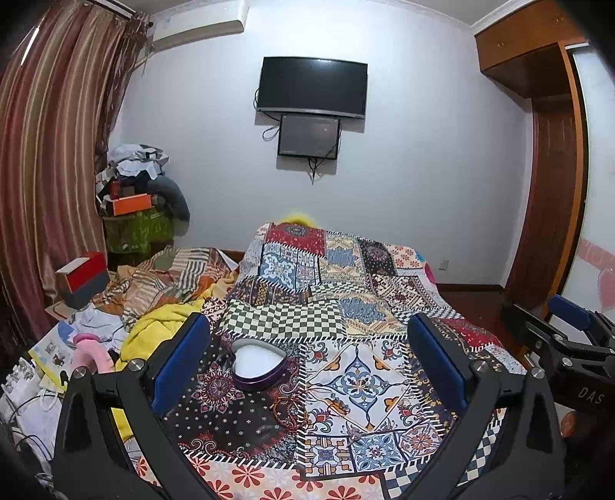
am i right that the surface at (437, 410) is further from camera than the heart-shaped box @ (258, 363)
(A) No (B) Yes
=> A
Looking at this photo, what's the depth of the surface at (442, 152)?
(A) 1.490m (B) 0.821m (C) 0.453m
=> A
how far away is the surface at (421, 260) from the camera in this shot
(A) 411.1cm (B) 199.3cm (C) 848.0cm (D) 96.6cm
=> D
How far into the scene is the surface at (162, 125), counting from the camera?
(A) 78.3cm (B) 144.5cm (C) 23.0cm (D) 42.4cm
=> B
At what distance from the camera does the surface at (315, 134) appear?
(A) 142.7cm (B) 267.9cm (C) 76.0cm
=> A
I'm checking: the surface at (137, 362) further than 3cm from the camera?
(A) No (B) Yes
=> B
